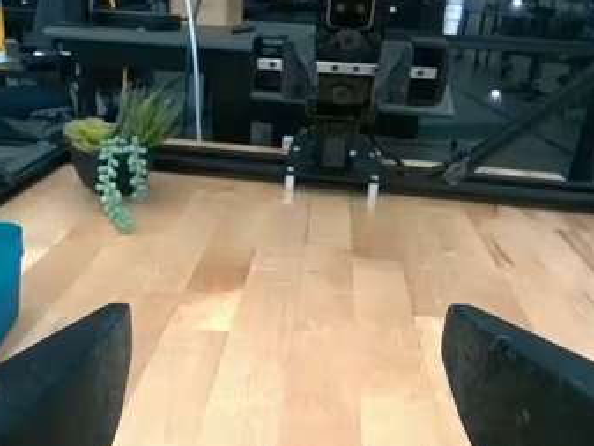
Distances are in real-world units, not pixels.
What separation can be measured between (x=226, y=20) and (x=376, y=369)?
1061 mm

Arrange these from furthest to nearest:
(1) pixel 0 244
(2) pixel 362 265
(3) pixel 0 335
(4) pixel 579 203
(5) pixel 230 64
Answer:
(5) pixel 230 64 > (4) pixel 579 203 > (2) pixel 362 265 > (1) pixel 0 244 > (3) pixel 0 335

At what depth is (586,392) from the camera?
0.073 meters

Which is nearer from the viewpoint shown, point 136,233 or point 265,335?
point 265,335

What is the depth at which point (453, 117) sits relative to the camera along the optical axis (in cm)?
101.1

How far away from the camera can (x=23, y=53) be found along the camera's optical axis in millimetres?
2072

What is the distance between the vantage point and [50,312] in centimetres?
41.7

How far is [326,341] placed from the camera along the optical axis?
1.386 ft

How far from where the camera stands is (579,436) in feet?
0.239

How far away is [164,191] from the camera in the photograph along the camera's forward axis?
688 millimetres

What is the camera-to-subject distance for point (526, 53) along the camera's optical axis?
3650 millimetres

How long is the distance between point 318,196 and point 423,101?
0.196 metres

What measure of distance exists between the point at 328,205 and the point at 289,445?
40.1 centimetres

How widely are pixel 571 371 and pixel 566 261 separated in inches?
22.63

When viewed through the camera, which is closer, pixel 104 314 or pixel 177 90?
pixel 104 314

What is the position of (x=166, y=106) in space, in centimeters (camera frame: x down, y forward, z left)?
(-13.5, 65.4, 15.3)

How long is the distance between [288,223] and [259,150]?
281 millimetres

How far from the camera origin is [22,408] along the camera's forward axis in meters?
0.063

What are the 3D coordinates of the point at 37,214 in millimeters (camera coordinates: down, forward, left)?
(-10, 586, 278)

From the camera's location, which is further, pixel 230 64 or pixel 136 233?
pixel 230 64

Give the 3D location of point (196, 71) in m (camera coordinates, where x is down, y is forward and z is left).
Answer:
(-0.274, 1.022, 0.184)

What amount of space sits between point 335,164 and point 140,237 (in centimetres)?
29.5

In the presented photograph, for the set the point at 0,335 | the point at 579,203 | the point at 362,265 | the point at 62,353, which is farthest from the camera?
the point at 579,203
